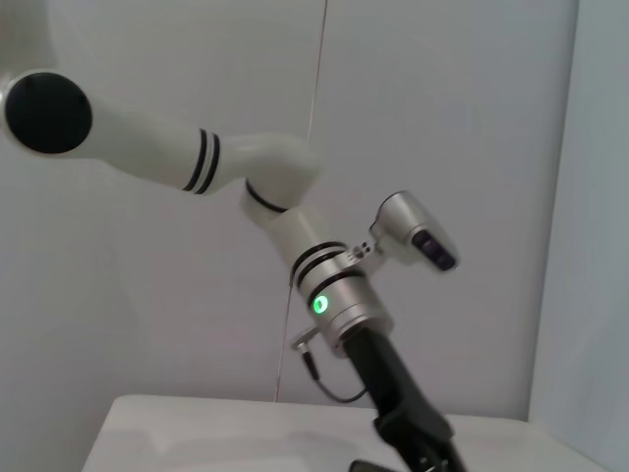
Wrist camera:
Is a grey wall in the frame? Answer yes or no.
Yes.

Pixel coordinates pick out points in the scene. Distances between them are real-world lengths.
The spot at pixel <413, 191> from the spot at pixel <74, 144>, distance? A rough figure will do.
About 52 cm.

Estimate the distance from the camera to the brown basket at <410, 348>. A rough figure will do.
I can't see the brown basket here.

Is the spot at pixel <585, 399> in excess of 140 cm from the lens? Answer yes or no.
No.

